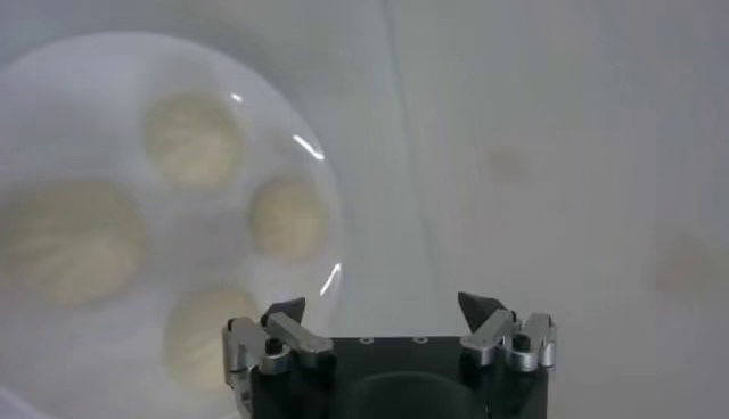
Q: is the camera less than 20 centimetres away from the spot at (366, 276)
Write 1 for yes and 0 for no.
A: 0
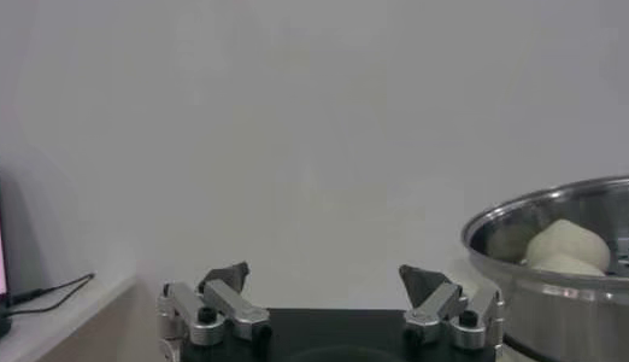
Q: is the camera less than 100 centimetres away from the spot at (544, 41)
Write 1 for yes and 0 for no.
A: 1
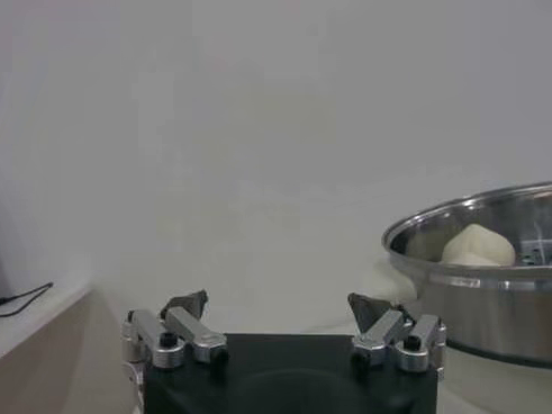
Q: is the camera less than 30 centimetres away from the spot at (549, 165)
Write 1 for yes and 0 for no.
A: 0
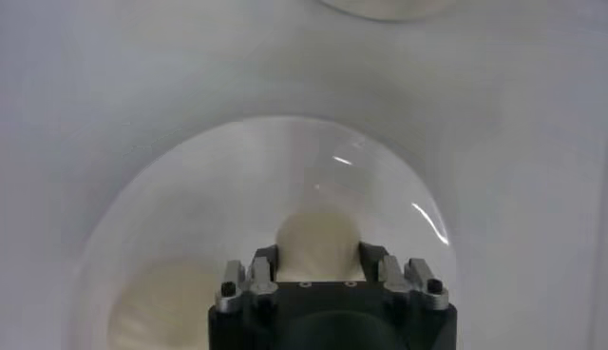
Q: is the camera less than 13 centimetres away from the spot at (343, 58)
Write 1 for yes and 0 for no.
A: 0
